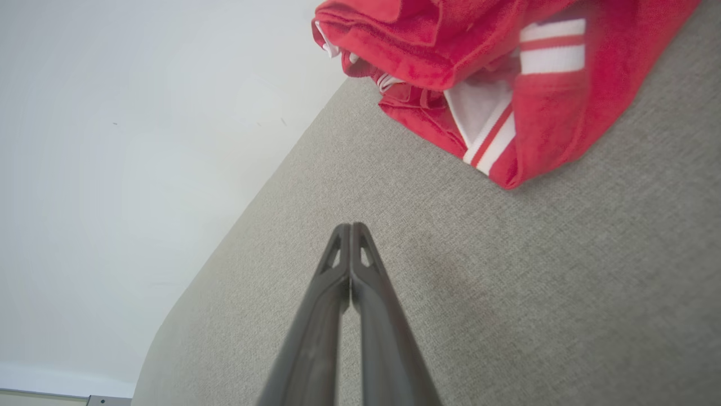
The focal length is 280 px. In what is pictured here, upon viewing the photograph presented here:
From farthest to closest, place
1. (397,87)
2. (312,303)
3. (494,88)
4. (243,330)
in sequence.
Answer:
(243,330) > (397,87) > (494,88) > (312,303)

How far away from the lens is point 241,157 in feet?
1.884

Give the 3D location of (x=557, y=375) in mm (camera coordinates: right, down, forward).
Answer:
(68, 60, 91)

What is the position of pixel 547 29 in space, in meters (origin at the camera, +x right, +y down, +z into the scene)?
(0.063, -0.057, 0.089)

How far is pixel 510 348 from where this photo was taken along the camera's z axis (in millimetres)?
104

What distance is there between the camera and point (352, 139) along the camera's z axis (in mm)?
250

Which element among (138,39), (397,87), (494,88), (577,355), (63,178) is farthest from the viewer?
(63,178)

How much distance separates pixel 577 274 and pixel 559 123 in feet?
0.182

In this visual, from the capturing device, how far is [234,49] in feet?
1.513

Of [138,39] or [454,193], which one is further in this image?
[138,39]

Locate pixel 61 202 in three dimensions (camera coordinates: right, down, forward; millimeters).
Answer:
(-607, 4, 533)

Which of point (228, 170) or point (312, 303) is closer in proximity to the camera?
point (312, 303)

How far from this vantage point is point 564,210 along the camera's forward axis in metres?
0.109

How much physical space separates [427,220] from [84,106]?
2.012ft

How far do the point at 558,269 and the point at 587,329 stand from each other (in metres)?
0.022

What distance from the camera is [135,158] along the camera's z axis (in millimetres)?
522

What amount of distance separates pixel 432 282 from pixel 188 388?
29.8 centimetres

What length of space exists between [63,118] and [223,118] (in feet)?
0.865

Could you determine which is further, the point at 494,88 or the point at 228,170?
the point at 228,170

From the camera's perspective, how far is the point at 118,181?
1.772 ft

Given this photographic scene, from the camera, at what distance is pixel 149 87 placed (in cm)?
46.1

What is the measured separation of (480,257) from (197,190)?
2.040 ft

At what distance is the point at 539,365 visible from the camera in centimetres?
9.6
